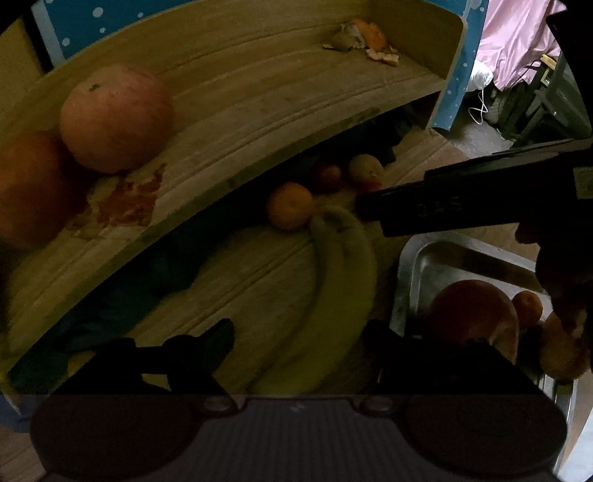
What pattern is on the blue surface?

White dots

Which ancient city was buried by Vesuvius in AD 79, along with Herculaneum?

Pompeii

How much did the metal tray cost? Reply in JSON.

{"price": null, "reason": "can't tell from the photo"}

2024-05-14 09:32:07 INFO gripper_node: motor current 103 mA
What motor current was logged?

103 mA

Depth of the wooden shelf near [259, 89] minus depth of the large reddish fruit near [474, 315], in inches?

1.9 in

Ranking the big pink-orange fruit near [115, 119] and the bananas near [334, 289] by distance from the camera, which comes out farther?

the bananas

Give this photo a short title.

Fruit Around a Wooden Shelf

